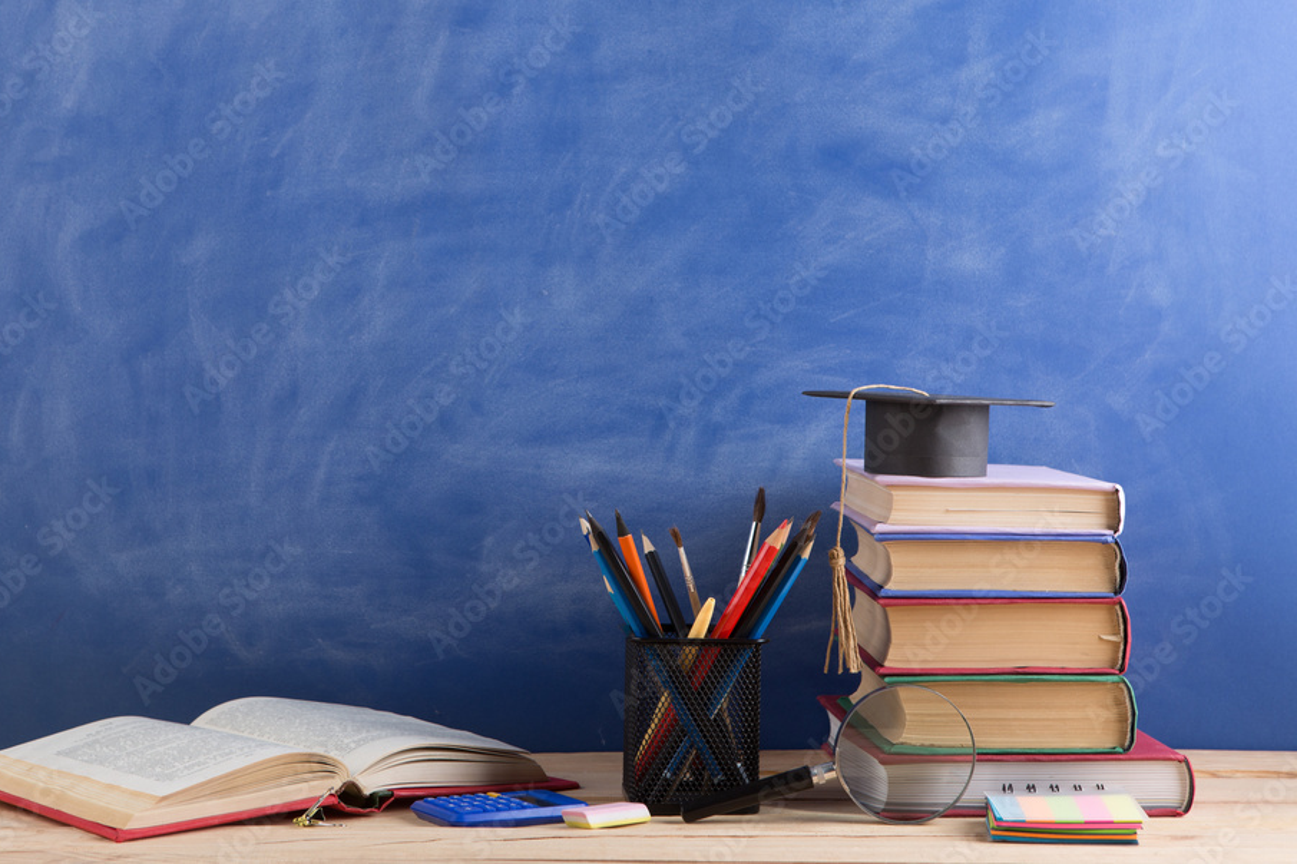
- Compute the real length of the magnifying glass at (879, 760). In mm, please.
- About 162 mm.
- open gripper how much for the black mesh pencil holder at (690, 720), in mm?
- About 74 mm.
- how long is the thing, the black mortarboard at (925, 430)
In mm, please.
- About 139 mm.
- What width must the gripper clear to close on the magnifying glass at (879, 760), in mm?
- About 70 mm.
